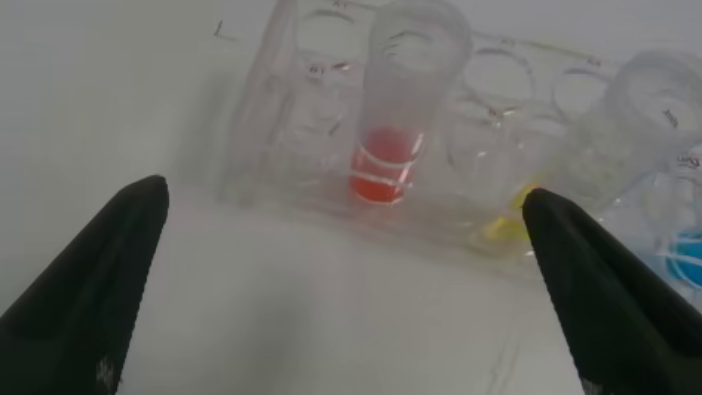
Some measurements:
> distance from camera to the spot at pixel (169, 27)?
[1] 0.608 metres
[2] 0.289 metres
2
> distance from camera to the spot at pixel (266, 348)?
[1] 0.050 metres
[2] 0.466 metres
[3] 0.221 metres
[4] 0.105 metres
3
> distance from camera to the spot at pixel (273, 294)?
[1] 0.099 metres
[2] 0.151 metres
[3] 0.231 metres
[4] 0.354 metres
3
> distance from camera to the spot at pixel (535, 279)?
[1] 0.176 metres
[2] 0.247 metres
2
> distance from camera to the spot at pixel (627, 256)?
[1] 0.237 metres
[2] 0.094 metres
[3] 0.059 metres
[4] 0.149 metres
2
